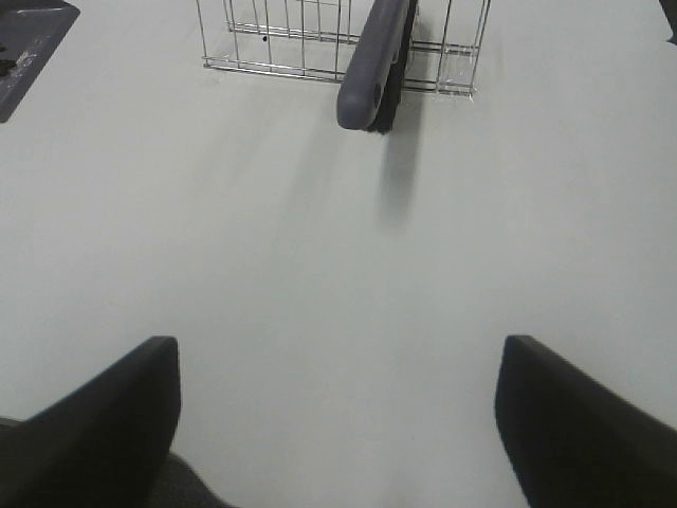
Prompt: Left or right: which way must the jaws travel to line up with the brush handle at x=365, y=78?
Response: right

Prompt: vertical distance from gripper axis to the brush handle at x=365, y=78 (tool frame)?
Response: up: 4.3 cm

Prompt: tcp to the brush handle at x=365, y=78 along the approach axis, how far
Response: 27.4 cm

